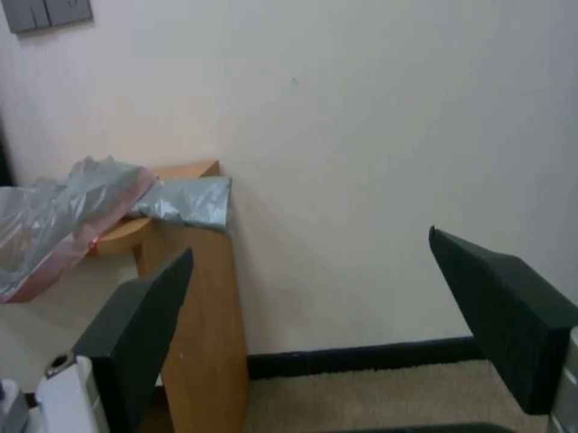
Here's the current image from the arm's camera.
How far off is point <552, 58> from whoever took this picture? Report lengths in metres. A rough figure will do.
0.56

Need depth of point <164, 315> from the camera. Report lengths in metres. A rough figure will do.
0.10

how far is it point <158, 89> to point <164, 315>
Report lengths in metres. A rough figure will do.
0.60

